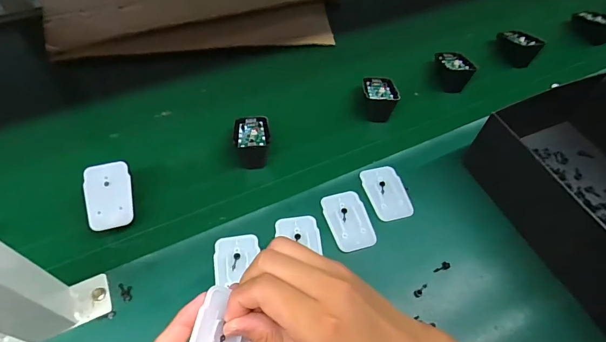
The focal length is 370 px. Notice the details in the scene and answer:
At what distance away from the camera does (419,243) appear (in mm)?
389

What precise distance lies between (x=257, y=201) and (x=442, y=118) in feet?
0.93

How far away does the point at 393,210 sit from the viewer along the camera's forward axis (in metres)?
0.41

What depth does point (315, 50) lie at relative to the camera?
589 millimetres

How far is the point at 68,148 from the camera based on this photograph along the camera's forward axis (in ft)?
1.46

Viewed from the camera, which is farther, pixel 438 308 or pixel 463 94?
pixel 463 94

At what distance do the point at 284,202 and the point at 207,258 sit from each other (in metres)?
0.10

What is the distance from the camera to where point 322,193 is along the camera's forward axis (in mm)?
422

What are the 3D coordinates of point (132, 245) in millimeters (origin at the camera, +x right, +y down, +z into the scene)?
(-177, 77, 380)

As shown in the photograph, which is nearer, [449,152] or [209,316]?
[209,316]

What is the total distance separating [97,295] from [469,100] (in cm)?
52.7

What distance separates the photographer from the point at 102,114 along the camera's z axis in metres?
0.49

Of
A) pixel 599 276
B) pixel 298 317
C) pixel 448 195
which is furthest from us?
pixel 448 195

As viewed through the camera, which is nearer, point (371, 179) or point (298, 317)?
point (298, 317)

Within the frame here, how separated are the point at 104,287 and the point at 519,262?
0.42 meters

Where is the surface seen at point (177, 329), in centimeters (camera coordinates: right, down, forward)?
(-8.3, 10.4, 24.3)

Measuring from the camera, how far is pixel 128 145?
0.47 meters

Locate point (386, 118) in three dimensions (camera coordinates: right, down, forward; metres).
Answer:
(0.115, -0.072, 0.504)

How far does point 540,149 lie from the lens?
1.571 feet

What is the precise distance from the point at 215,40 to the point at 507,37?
1.581ft

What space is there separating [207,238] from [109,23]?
1.360 ft

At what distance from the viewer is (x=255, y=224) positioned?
1.296ft

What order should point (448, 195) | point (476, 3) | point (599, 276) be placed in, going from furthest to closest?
point (476, 3)
point (448, 195)
point (599, 276)
